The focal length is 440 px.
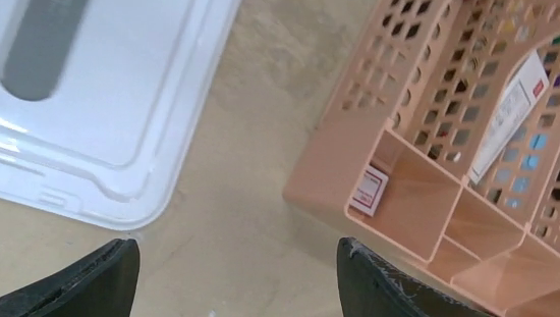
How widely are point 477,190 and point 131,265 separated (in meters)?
0.35

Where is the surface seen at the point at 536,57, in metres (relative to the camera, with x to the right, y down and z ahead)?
(0.209, -0.082, 0.369)

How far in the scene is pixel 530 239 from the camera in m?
0.36

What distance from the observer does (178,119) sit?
0.986ft

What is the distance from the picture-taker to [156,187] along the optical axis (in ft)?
0.97

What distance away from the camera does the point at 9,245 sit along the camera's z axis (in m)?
0.27

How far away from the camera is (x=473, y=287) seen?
41.4 centimetres

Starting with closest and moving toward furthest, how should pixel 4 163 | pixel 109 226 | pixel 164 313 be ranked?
pixel 4 163 → pixel 109 226 → pixel 164 313

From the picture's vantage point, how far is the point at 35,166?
262 millimetres

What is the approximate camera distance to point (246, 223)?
13.36 inches

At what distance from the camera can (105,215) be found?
281 mm

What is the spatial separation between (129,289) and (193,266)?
0.628 ft

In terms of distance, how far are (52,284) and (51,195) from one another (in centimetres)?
19.5

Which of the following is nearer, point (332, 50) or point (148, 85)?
point (148, 85)

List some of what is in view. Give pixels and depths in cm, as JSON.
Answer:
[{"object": "peach organizer", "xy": [472, 221], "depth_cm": 37.6}, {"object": "white lid", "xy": [24, 58], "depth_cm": 25.8}]

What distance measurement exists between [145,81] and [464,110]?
245mm

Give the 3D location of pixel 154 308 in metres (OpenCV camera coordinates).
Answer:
(-0.092, 0.109, 0.309)

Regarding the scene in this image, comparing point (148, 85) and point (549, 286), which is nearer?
point (148, 85)
